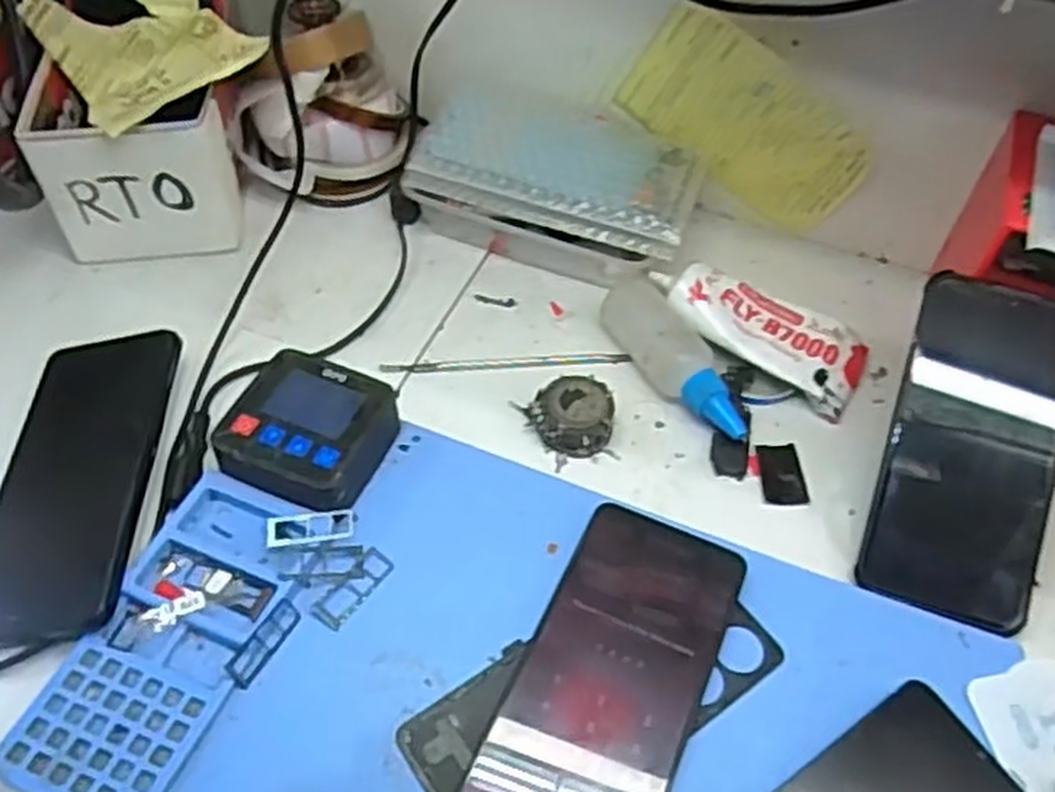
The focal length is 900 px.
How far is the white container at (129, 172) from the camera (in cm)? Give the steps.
Edges: (25, 159), (234, 159)
Real span ≈ 12.4 cm
Apparent span = 234 − 25 = 209 px
Depth = focal length × real span / apparent span = 900 × 12.4 / 209 = 53.4 cm
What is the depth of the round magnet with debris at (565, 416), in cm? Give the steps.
Edges: (516, 408), (615, 408)
Real span ≈ 5.2 cm
Apparent span = 615 − 516 = 99 px
Depth = focal length × real span / apparent span = 900 × 5.2 / 99 = 47.3 cm
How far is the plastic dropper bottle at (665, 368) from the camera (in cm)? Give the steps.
Edges: (610, 286), (745, 441)
Real span ≈ 11.3 cm
Apparent span = √((745 − 610)² + (441 − 286)²) = 206 px
Depth = focal length × real span / apparent span = 900 × 11.3 / 206 = 49.4 cm
